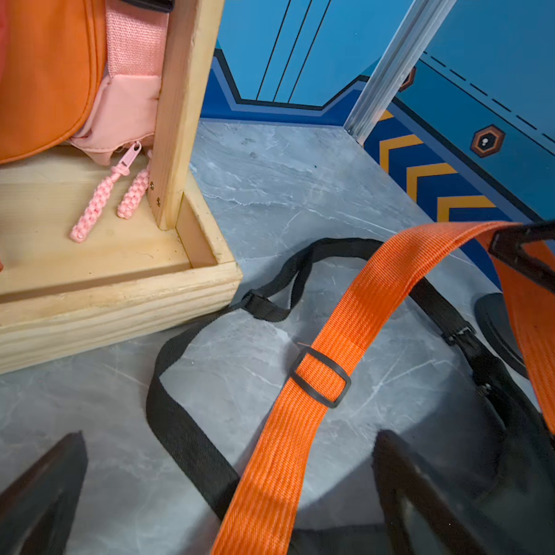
The strap at (316,375): still ahead of the fingertips after they advance 7cm in the direction they face? Answer in JSON.
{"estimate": true}

left/right distance from the fingertips to the strap at (316,375)
[cm] Answer in JSON. Count right as positive.
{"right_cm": 6.8}

